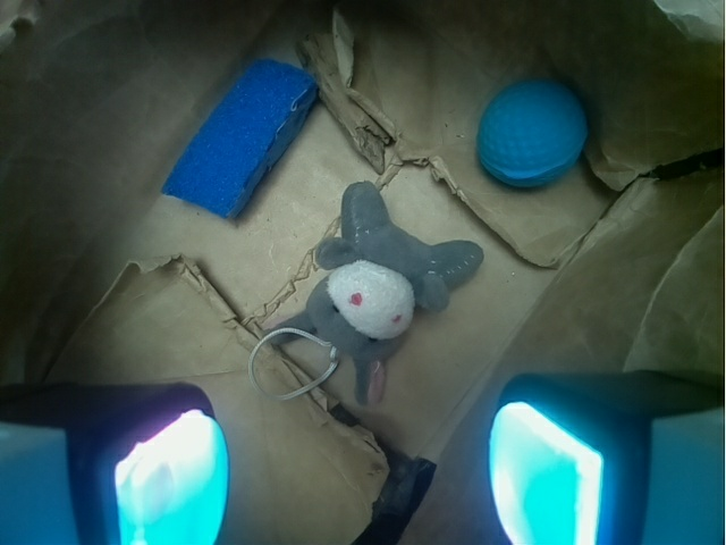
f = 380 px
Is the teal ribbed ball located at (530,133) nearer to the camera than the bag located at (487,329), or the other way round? The teal ribbed ball
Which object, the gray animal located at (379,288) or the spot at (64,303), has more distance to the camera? The spot at (64,303)
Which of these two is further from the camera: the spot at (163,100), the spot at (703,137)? The spot at (163,100)
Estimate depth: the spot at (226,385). 16.2cm
